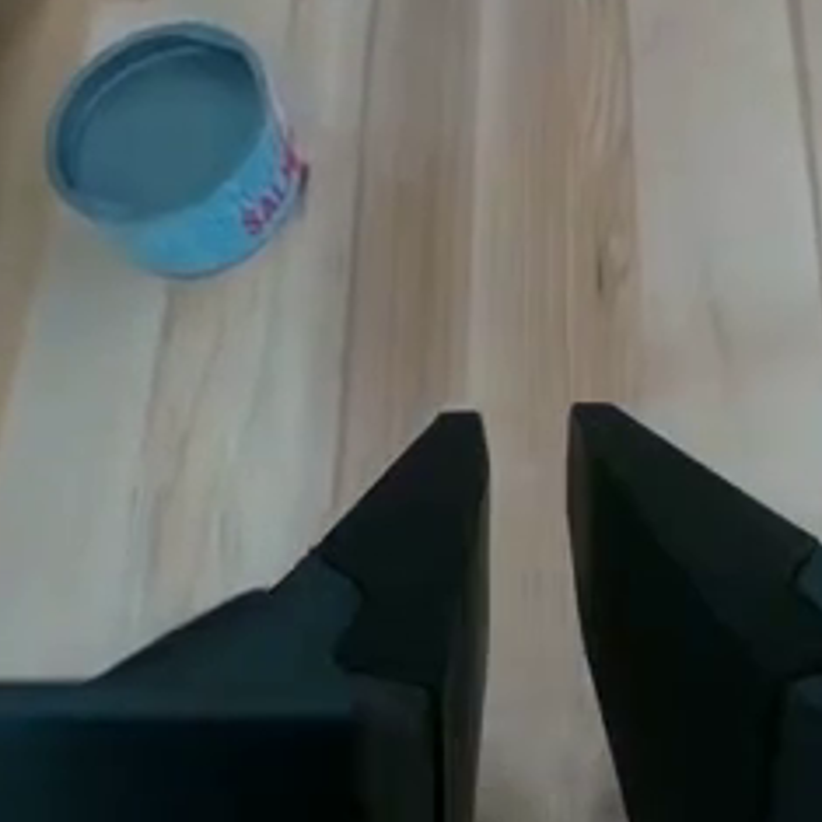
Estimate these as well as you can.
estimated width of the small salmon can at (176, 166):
6.2 cm.
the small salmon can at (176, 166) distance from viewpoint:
31.3 cm.
